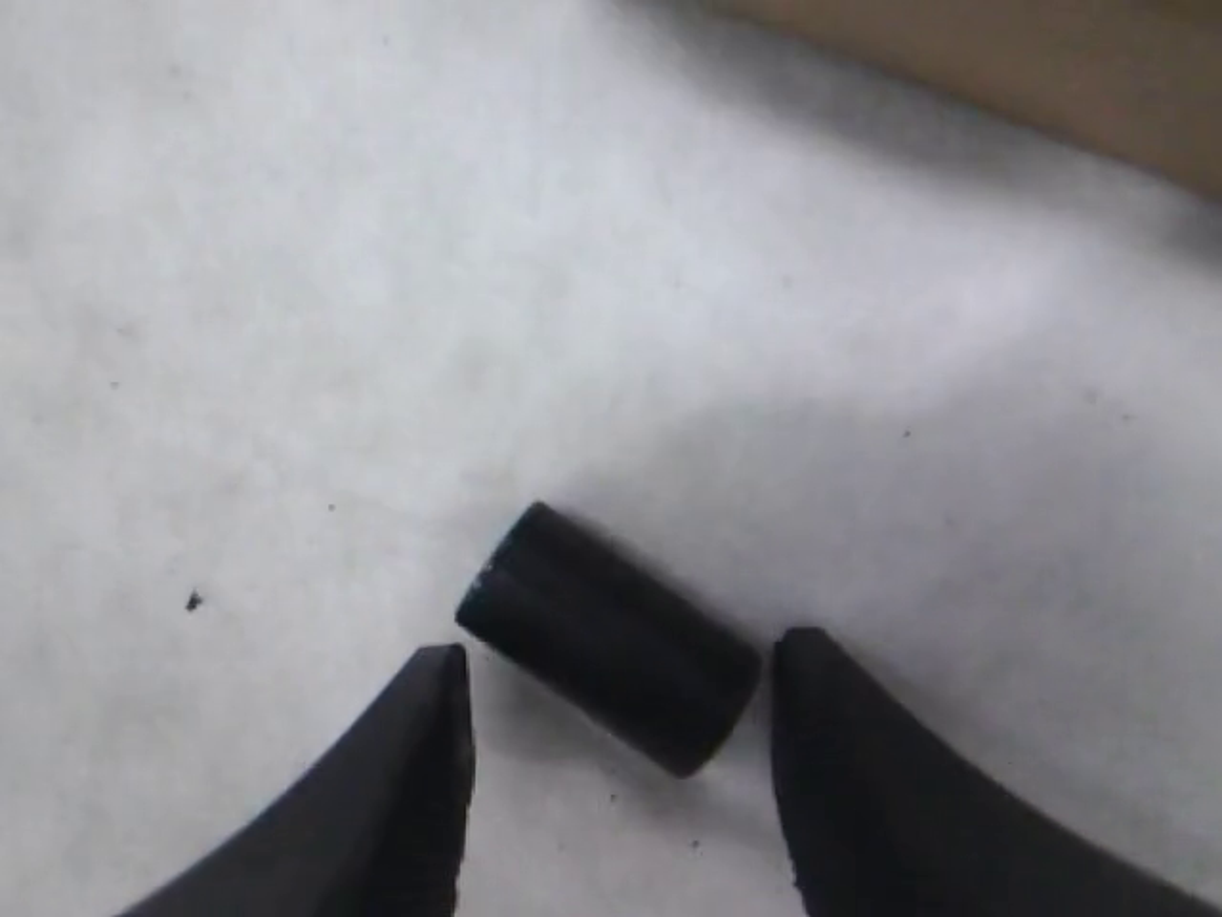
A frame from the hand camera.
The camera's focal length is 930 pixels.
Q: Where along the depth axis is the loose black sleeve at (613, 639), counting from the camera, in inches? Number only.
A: 4.4
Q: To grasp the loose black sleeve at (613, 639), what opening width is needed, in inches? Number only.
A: 0.7
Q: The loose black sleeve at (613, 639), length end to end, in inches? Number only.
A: 1.4
